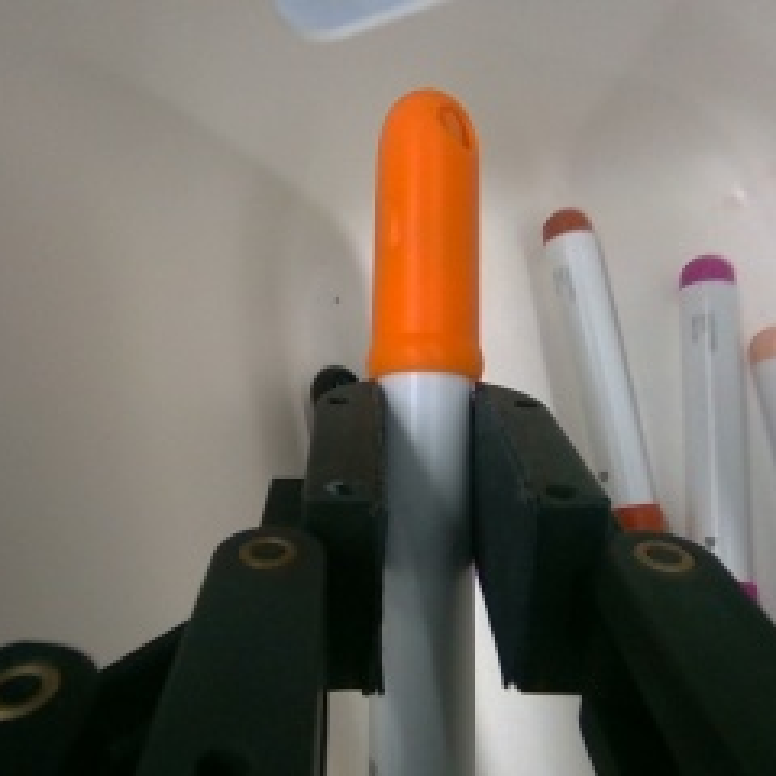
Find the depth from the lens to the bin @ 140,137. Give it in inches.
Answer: Approximately 5.6 inches
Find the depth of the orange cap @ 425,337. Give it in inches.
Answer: Approximately 4.0 inches
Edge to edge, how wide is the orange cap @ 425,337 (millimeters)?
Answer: Approximately 16 millimeters
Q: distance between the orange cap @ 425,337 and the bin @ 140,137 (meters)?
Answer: Approximately 0.081 meters
